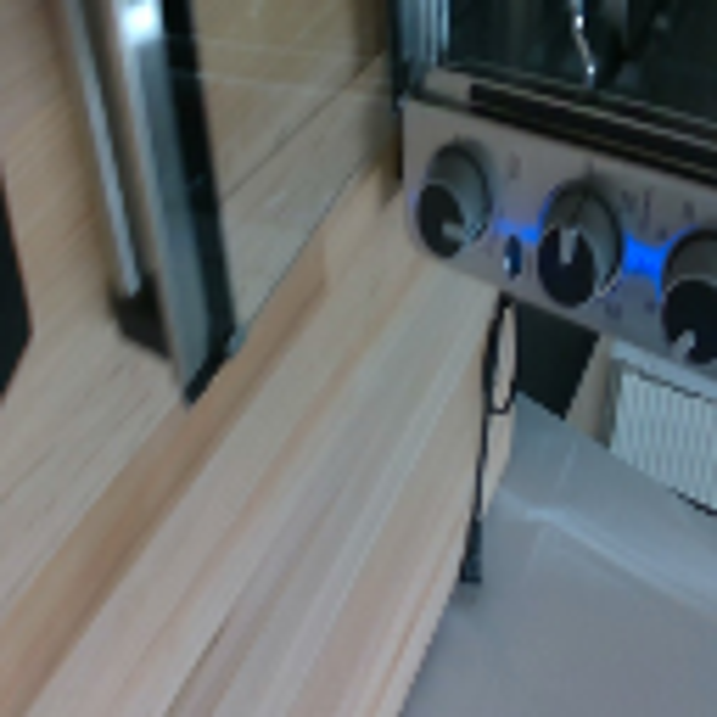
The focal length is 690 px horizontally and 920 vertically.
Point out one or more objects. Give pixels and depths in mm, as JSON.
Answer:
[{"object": "handle", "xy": [114, 187], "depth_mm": 231}]

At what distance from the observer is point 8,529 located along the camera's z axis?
0.232 meters

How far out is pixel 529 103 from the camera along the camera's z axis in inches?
12.97

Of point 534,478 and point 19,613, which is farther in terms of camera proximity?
point 534,478

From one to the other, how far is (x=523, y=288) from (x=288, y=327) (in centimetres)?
12.3

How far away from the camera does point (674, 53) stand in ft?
1.110

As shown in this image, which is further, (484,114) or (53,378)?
(484,114)

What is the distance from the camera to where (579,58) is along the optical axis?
341 mm

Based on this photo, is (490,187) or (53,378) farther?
(490,187)

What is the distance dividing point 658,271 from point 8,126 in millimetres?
262

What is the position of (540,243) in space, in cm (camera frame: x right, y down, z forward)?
(8.4, -4.0, 32.4)

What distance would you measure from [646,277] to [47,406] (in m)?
0.254

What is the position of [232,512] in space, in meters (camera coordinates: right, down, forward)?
(-0.063, 0.058, 0.342)

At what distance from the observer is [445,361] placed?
0.559 metres

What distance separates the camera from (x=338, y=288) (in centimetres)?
38.5

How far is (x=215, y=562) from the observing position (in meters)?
0.339

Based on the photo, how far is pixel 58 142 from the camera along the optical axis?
0.219 metres

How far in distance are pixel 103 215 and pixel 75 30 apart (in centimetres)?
4.8
